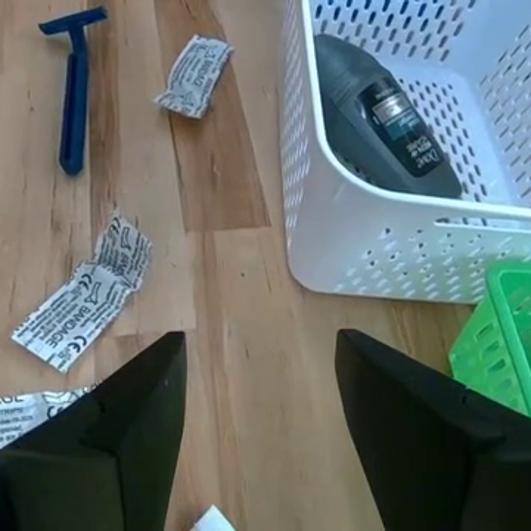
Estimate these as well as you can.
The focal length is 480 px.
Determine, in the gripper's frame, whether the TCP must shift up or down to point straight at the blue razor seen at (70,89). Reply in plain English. For pointing at the blue razor seen at (70,89), the required vertical shift in the gripper's own frame is up.
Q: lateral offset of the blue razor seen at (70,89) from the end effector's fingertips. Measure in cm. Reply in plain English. The arm's lateral step to align the jaws with the blue razor seen at (70,89) is 9.6 cm to the left.
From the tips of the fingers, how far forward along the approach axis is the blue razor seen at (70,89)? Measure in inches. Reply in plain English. Ignoring sideways offset, the blue razor seen at (70,89) is ahead of the fingertips along the gripper's pointing direction by 7.2 in.
